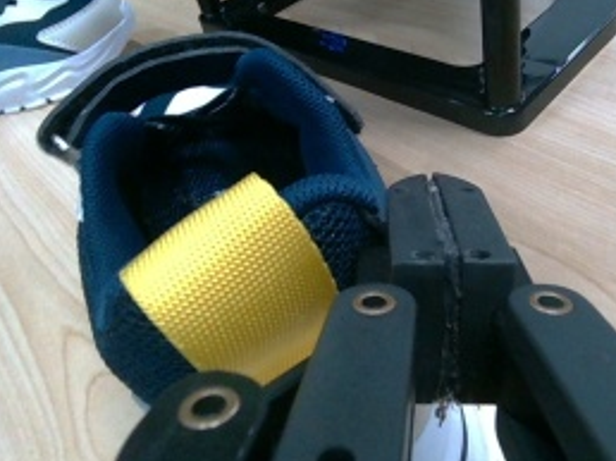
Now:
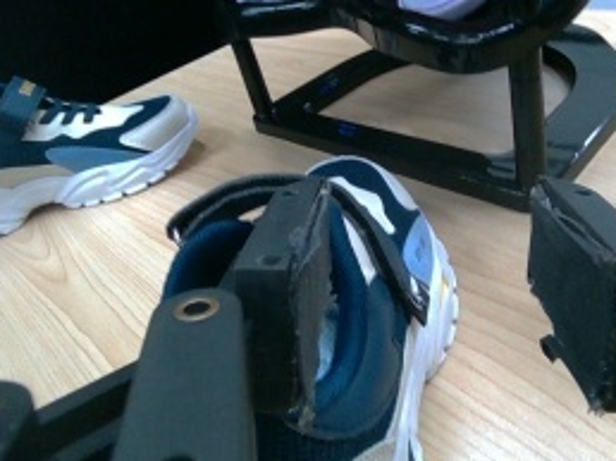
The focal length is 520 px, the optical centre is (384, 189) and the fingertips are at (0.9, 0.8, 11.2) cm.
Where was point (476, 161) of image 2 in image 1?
[443, 74]
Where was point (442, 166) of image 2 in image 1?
[405, 78]
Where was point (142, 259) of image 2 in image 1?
[58, 174]
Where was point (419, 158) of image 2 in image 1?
[379, 69]
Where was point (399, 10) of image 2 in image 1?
out of view
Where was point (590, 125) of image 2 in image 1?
[578, 36]
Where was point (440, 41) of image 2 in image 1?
out of view
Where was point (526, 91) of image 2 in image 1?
out of view
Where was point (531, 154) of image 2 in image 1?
[501, 65]
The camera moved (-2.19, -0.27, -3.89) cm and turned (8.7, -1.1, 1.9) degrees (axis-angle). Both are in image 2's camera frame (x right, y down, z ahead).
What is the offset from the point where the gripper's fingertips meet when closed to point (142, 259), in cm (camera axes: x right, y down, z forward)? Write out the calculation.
In image 1: (58, 174)
Lens distortion: small
With the camera's turn undone = (58, 174) rotated by (-8.7, 1.1, -1.9) degrees = (70, 264)
Disparity in x = 70 - 142 = -72 px
Pixels from centre = 70 - 384 = -314 px
Depth = (focal length × move right - pixels from centre × move ahead) / disparity = (520 × (-2.19) - (-314) × (-3.89)) / (-72) = (-1138.8 - 1221.46) / (-72) = -2360.26 / (-72) = 32.8 cm
Right of the camera = (x - centre x) × depth / focal length = (142 - 384) × 32.8 / 520 = -15.3 cm
Down from the camera = (y - centre y) × depth / focal length = (259 - 189) × 32.8 / 520 = 4.4 cm
Offset = (right, down, depth) - fingertips = (-15.3, 4.4, 32.8) - (0.9, 0.8, 11.2) = (-16.2, 3.6, 21.6) cm
Between the fingers? no
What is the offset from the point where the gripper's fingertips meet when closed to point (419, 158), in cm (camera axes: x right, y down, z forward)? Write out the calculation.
In image 1: (379, 69)
Lens distortion: small
With the camera's turn undone = (379, 69) rotated by (-8.7, 1.1, -1.9) degrees = (386, 150)
Disparity in x = 386 - 419 = -33 px
Pixels from centre = 386 - 384 = 2 px
Depth = (focal length × move right - pixels from centre × move ahead) / disparity = (520 × (-2.19) - 2 × (-3.89)) / (-33) = (-1138.8 - (-7.78)) / (-33) = -1131.02 / (-33) = 34.3 cm
Right of the camera = (x - centre x) × depth / focal length = (419 - 384) × 34.3 / 520 = 2.3 cm
Down from the camera = (y - centre y) × depth / focal length = (158 - 189) × 34.3 / 520 = -2.0 cm
Offset = (right, down, depth) - fingertips = (2.3, -2.0, 34.3) - (0.9, 0.8, 11.2) = (1.4, -2.8, 23.1) cm
Between the fingers? no
